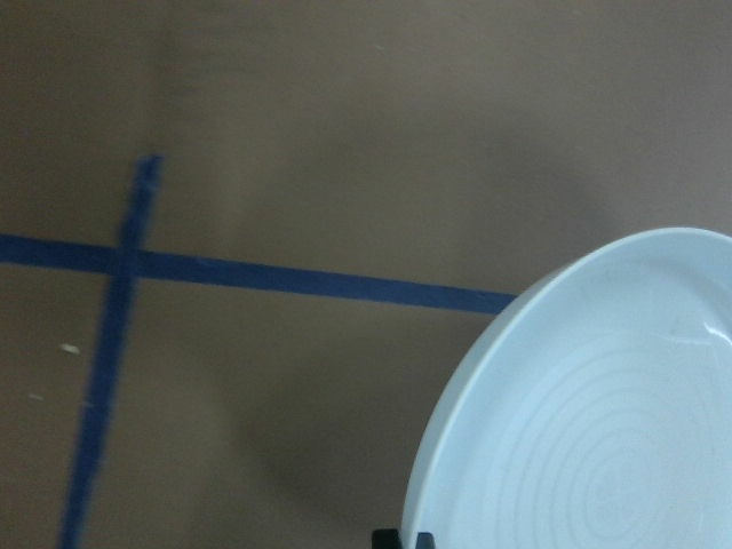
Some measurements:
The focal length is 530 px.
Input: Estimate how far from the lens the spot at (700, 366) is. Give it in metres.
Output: About 0.211 metres.
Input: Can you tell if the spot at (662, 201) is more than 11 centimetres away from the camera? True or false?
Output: True.
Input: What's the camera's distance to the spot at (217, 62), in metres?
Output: About 0.194 metres.
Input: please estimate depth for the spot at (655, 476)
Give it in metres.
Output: About 0.208 metres.
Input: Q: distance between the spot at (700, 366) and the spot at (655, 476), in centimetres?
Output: About 4.7 centimetres.
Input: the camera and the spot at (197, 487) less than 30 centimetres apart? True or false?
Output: True.
